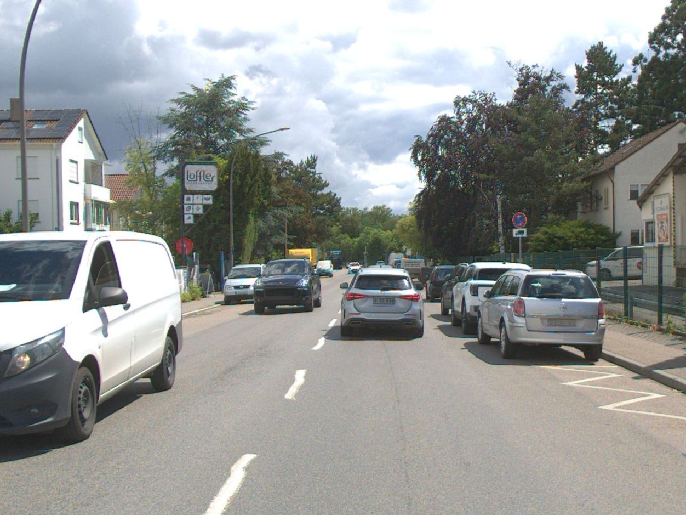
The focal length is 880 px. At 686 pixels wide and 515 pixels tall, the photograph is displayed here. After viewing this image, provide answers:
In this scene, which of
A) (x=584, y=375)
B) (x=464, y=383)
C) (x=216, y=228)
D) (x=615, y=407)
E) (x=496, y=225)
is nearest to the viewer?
(x=615, y=407)

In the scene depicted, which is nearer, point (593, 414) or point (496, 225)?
point (593, 414)

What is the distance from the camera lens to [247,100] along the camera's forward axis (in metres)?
61.9

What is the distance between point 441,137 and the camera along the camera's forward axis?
6718 centimetres

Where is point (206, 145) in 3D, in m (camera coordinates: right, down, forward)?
(-9.36, -7.35, 61.79)

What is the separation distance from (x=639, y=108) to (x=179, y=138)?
1483 inches

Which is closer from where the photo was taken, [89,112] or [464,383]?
[464,383]

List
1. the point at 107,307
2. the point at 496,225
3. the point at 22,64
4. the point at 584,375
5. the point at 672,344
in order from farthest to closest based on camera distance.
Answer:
the point at 496,225
the point at 22,64
the point at 672,344
the point at 584,375
the point at 107,307

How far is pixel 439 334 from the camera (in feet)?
64.9

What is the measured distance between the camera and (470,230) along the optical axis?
65.3 meters

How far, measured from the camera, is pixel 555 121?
196 ft

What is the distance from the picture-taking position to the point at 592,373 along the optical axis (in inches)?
503

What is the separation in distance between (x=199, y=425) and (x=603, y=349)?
853 centimetres

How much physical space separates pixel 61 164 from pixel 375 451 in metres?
57.6

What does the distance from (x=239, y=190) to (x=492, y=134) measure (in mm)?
20156

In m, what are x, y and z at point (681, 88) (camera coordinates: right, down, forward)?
(26.95, -12.86, 69.06)

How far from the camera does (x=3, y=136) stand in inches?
2420

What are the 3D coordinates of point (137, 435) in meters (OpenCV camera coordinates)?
(-1.85, 1.53, 8.08)

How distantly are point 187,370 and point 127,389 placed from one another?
2529mm

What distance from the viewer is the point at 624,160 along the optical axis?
183 ft

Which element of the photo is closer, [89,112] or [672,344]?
[672,344]

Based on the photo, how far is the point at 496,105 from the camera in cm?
6708

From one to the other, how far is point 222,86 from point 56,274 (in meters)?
53.8
